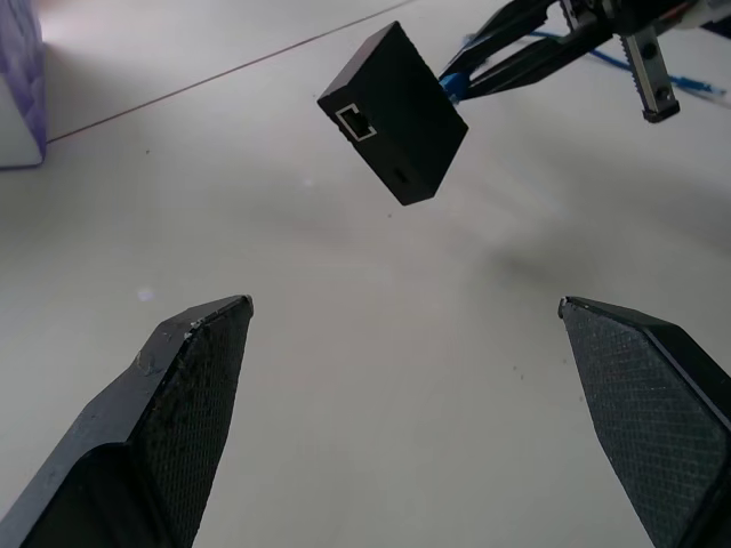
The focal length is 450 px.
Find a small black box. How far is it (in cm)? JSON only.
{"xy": [386, 102], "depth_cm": 15.3}
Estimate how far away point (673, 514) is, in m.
0.06
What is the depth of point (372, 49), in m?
0.15
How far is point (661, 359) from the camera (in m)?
0.07
